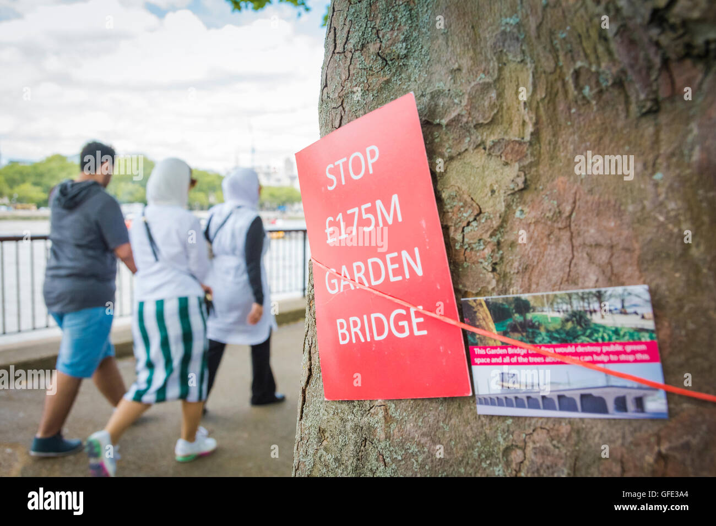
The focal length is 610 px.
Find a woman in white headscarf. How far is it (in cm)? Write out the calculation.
Position in the image: (165, 319)
Opposite edges: (114, 474), (178, 160)
Apparent size = √((178 - 114)² + (474 - 160)²) = 320 px
Actual size ≈ 165.2 cm
Depth = focal length · actual size / apparent size = 610 · 165.2 / 320 = 314.9 cm
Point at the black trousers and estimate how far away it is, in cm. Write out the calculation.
Position in the image: (257, 366)
Opposite edges: (208, 350), (275, 383)
Apparent size = √((275 - 208)² + (383 - 350)²) = 75 px
Actual size ≈ 50.1 cm
Depth = focal length · actual size / apparent size = 610 · 50.1 / 75 = 407.5 cm
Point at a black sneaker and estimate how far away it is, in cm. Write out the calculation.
Position in the image: (55, 447)
Opposite edges: (30, 448), (81, 445)
Apparent size = √((81 - 30)² + (448 - 445)²) = 51 px
Actual size ≈ 28.3 cm
Depth = focal length · actual size / apparent size = 610 · 28.3 / 51 = 338.5 cm
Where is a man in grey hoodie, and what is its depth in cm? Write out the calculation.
Position in the image: (81, 290)
Opposite edges: (66, 454), (97, 142)
Apparent size = √((97 - 66)² + (454 - 142)²) = 314 px
Actual size ≈ 167.4 cm
Depth = focal length · actual size / apparent size = 610 · 167.4 / 314 = 325.2 cm
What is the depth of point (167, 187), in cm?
318.2
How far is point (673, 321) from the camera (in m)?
1.502
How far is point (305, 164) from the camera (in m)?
1.869
